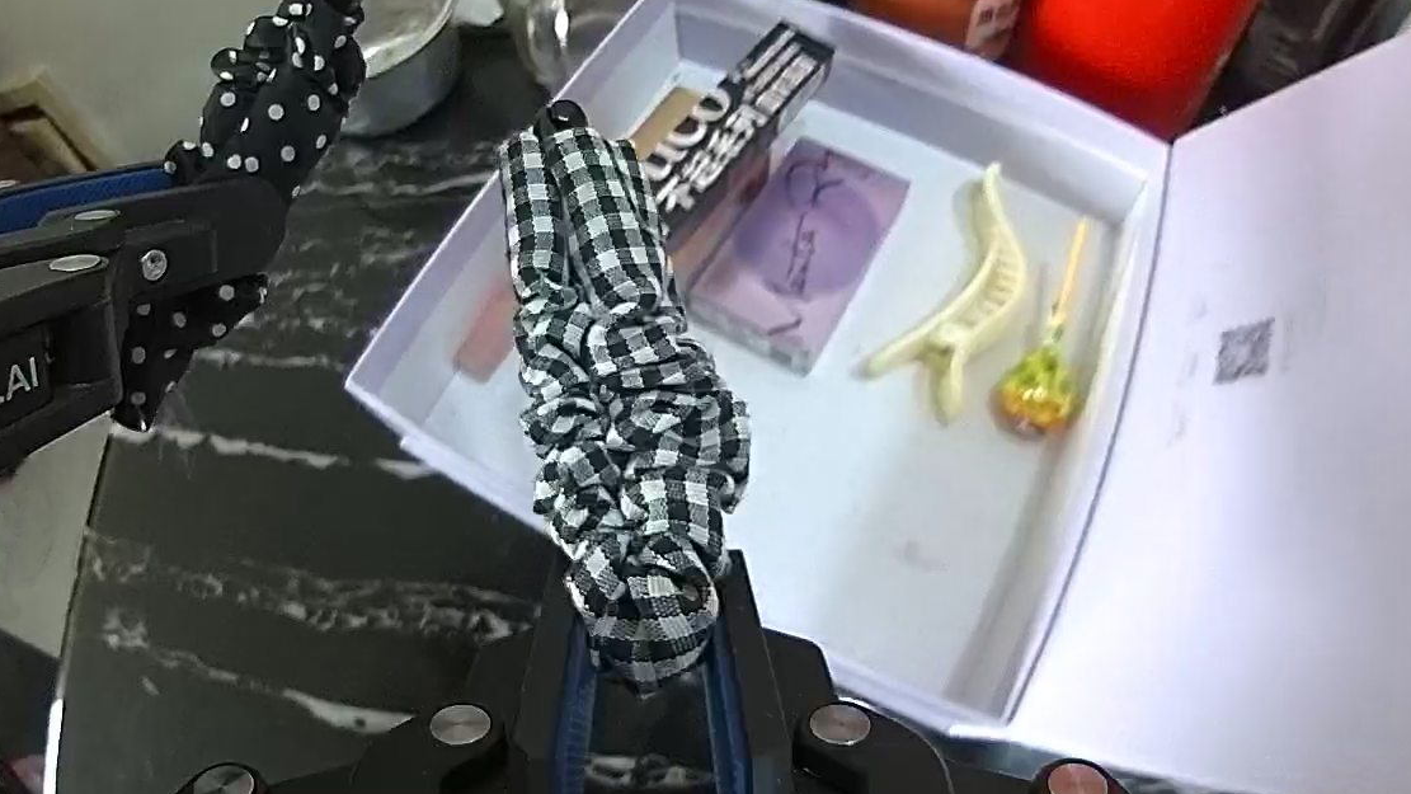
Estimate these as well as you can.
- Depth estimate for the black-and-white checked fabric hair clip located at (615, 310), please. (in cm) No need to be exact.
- 12 cm
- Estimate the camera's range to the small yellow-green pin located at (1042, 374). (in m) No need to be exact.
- 0.24 m
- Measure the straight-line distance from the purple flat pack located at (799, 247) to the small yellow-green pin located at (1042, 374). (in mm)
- 99 mm
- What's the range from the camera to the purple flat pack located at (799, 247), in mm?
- 282 mm
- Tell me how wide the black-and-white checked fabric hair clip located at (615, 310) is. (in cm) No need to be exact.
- 3 cm
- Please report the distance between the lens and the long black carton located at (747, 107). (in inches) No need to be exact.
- 10 in
